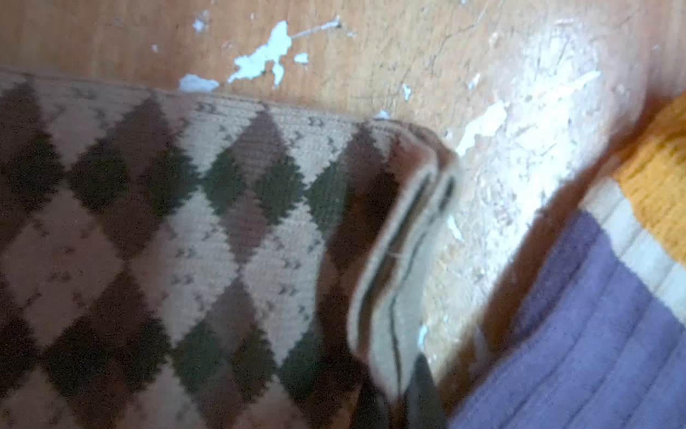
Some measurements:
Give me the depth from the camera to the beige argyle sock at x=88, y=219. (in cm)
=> 9.7 cm.
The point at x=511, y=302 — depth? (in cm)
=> 10.8 cm.
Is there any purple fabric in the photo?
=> Yes, there is purple fabric in the photo.
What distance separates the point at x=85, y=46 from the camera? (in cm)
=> 10.2 cm.
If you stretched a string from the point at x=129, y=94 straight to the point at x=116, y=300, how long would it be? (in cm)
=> 4.7 cm.
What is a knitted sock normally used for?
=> Keeping a foot warm and covered
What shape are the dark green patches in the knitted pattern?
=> The dark green patches are diamond-shaped.
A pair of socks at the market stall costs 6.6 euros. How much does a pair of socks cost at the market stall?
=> A pair of socks costs 6.6 euros there.
